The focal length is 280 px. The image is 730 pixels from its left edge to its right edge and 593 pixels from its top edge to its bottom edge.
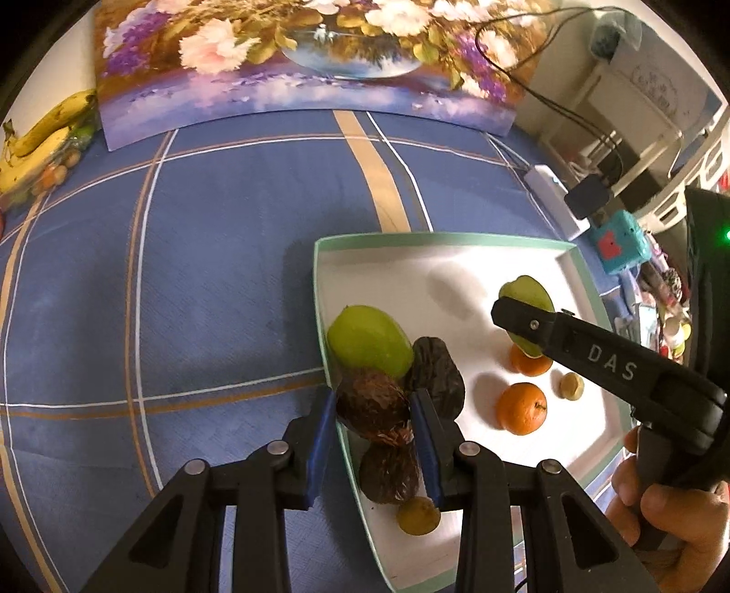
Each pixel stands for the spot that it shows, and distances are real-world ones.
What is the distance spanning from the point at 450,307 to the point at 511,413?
8.8 cm

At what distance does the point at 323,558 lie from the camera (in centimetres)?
12.3

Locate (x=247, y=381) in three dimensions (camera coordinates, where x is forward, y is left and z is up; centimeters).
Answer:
(15.1, 7.2, -3.6)

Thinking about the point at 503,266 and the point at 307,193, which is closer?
the point at 307,193

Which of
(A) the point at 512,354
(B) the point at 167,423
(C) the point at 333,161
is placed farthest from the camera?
(C) the point at 333,161

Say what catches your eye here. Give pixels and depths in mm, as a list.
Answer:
- blue checked bench (205, 274): 164 mm
- dark brown fruit (372, 408): 117 mm
- white tray (456, 240): 199 mm

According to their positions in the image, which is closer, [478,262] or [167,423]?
[167,423]

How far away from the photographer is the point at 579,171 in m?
0.389

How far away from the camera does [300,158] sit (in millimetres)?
216

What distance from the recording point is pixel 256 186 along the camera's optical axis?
7.68 inches

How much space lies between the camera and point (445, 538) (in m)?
0.142

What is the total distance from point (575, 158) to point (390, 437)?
0.655 metres

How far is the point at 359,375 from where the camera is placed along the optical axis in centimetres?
12.4

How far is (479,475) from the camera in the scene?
0.200ft

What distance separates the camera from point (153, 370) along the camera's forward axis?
0.444ft

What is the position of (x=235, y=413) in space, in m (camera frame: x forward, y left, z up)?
(0.143, 0.078, -0.054)

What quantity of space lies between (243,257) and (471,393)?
0.184 meters

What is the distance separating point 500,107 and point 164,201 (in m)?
0.455
